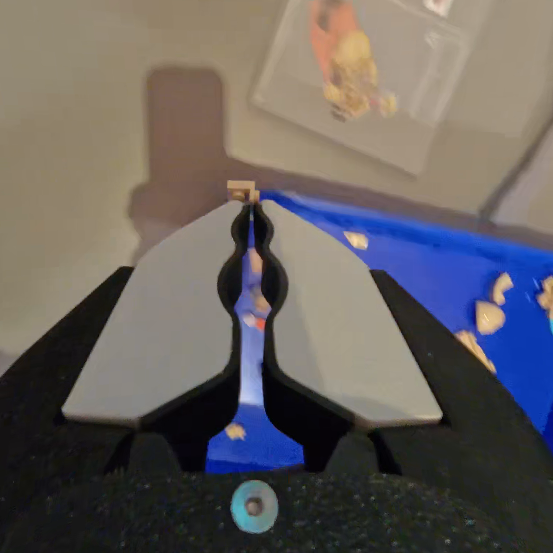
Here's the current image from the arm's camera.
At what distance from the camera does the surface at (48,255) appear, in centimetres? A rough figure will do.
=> 25 cm
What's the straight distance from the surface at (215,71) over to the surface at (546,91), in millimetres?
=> 227 mm
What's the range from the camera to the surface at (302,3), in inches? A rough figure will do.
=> 9 in
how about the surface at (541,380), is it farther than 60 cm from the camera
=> No
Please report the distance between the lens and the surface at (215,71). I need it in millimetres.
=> 234 mm
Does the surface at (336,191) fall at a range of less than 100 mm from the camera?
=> No
